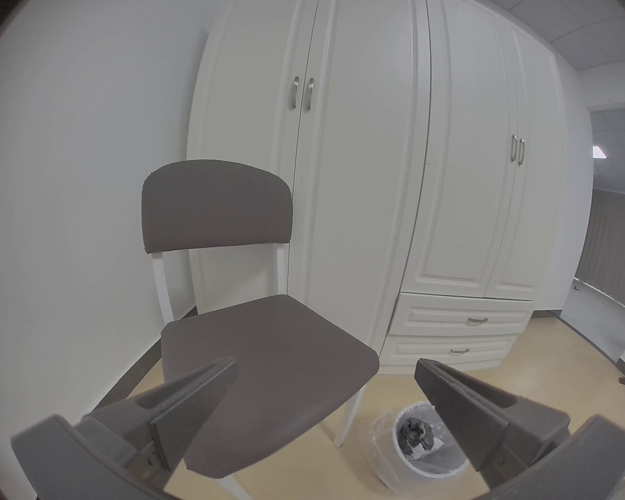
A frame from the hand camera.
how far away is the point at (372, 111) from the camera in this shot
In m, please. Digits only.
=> 0.515
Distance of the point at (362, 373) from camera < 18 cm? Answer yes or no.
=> No.
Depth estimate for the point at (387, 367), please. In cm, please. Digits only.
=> 76.5
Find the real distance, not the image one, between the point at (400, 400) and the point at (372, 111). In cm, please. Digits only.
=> 107.0
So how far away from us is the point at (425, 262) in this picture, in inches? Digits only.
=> 24.4
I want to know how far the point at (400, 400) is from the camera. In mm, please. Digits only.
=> 633
